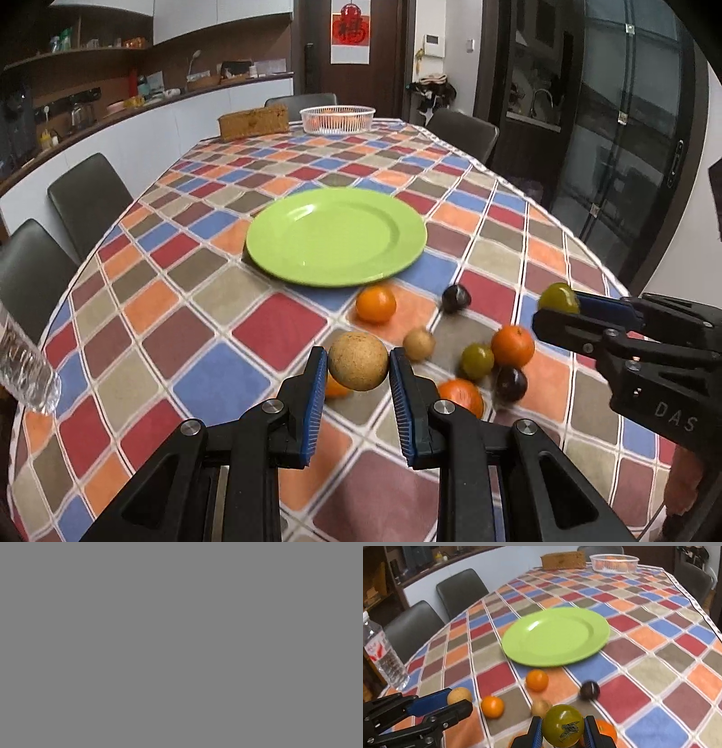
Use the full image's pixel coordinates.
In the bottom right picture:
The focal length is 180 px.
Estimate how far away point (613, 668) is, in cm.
28.6
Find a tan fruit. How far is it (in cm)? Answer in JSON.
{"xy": [460, 696], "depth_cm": 15.6}
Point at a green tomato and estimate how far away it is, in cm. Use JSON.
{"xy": [563, 725], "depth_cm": 10.7}
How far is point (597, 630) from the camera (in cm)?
34.7
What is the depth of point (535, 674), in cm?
25.9
